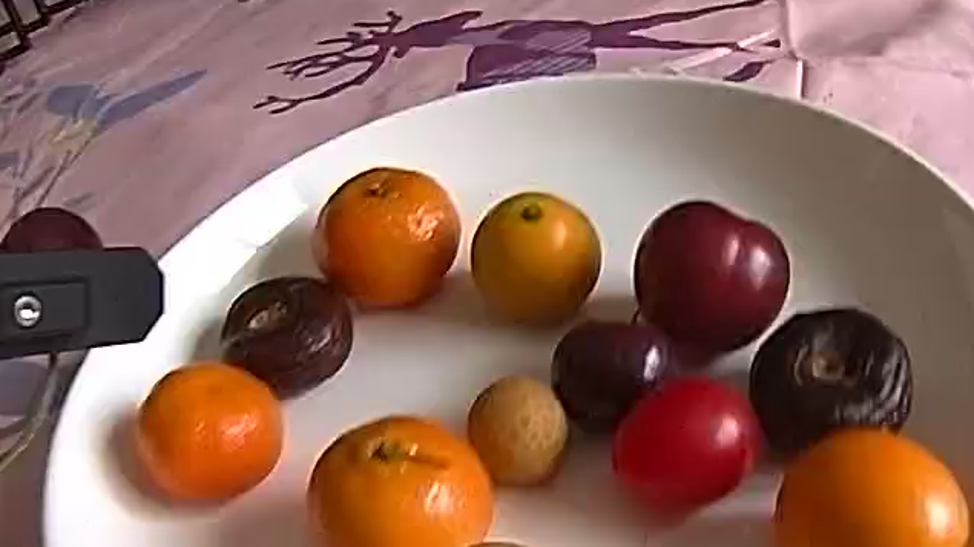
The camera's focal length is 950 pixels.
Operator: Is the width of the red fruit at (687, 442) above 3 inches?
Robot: no
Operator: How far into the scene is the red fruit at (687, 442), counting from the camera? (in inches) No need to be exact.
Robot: 8 inches
